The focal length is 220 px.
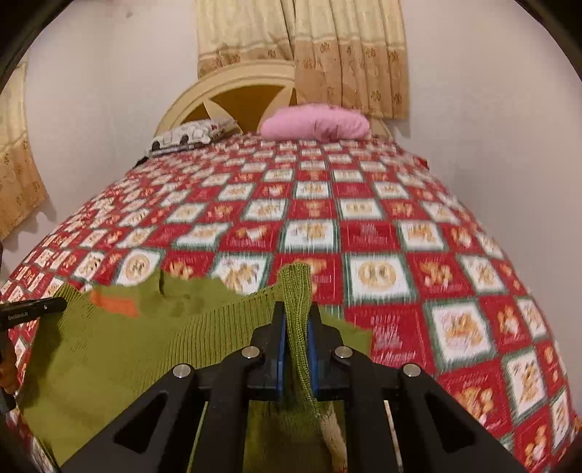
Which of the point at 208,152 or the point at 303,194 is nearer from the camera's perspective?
the point at 303,194

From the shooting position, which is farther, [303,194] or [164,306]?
[303,194]

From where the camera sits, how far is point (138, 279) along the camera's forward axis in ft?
0.948

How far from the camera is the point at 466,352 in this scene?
0.553 ft

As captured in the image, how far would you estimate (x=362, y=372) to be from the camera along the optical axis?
63 mm

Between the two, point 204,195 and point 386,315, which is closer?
point 386,315

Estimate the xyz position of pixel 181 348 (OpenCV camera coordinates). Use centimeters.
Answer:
(-10.2, 8.9, 17.6)

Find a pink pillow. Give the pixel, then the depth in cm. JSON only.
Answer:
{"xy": [316, 125], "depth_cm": 92.1}

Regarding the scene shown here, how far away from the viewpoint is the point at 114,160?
156.7 cm

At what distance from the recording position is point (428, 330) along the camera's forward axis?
0.200 metres

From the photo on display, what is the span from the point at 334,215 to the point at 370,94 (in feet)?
4.181

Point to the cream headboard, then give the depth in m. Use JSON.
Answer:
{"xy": [232, 91], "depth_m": 1.227}

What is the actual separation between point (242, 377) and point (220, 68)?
1772 millimetres

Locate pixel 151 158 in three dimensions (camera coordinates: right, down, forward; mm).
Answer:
(-960, -642, 1222)

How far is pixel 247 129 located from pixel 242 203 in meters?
1.225

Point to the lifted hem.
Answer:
[152,349]

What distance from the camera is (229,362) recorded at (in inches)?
2.74

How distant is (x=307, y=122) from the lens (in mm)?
926

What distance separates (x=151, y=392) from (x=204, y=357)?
133 millimetres

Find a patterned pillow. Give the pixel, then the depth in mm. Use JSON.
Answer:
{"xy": [189, 136], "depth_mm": 1116}

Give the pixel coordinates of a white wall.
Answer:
[491,127]

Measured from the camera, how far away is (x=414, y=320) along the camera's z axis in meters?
0.215
